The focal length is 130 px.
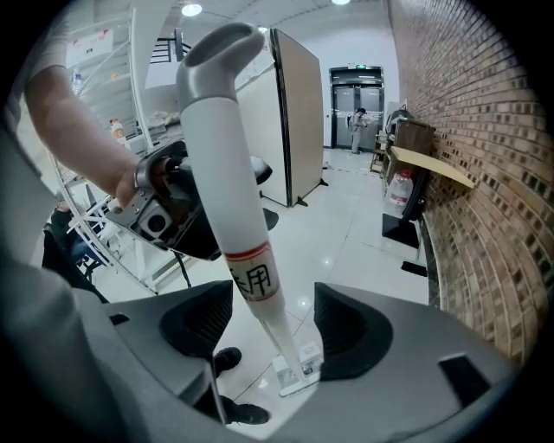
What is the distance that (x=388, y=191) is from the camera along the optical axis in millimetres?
1180

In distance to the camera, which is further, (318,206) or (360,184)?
(360,184)

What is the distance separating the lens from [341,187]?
1794 millimetres

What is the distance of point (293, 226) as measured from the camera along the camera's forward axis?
124.1 centimetres

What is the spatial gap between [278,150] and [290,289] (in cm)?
117.0

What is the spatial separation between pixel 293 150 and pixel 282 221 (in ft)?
2.328

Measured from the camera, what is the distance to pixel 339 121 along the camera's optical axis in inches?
152.64

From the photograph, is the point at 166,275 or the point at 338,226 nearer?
the point at 166,275

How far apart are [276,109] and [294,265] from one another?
127.1cm

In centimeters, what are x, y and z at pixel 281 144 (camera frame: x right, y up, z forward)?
(8.1, 67.9, 110.0)

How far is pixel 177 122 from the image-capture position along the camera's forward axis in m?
2.755

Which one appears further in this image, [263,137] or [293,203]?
[293,203]

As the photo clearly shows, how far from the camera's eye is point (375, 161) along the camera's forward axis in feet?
7.476

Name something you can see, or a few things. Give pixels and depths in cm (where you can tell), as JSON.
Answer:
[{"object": "white pole", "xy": [228, 174]}, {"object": "tiled floor", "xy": [355, 225], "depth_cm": 113.7}]

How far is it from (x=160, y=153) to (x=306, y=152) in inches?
59.69

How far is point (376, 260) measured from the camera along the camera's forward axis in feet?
2.684

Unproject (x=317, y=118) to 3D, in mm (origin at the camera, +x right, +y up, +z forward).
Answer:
(525, 1197, 1279)

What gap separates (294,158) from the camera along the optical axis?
1.218 m
